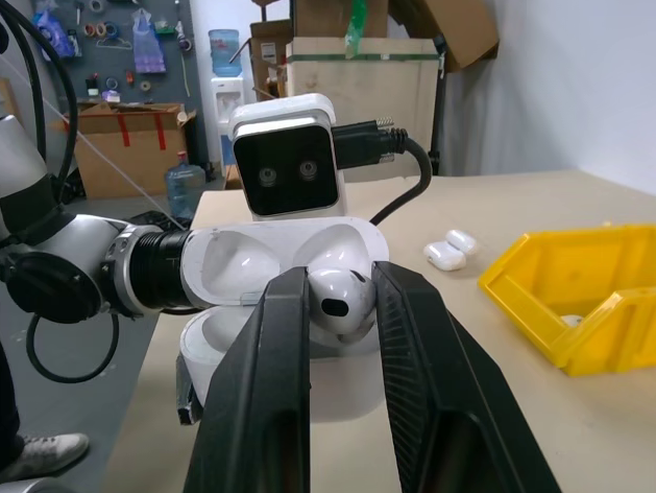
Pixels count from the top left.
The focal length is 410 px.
**If you measured straight from the earbud at 340,296 to the spot at 383,247 with a ruler, what would you get?**
A string stretched from the earbud at 340,296 to the spot at 383,247 would measure 3.3 cm.

**Tell me which of the spot at 216,330 and the earbud at 340,296 sits nearer to the lens.**
Out of the spot at 216,330 and the earbud at 340,296, closest to the camera is the earbud at 340,296.

**distance camera the spot at 207,407**
The image puts the spot at 207,407 at a depth of 6.0 cm.

**Can you tell how far the spot at 265,121 is from the camera?**
The spot at 265,121 sits 17.0 cm from the camera.

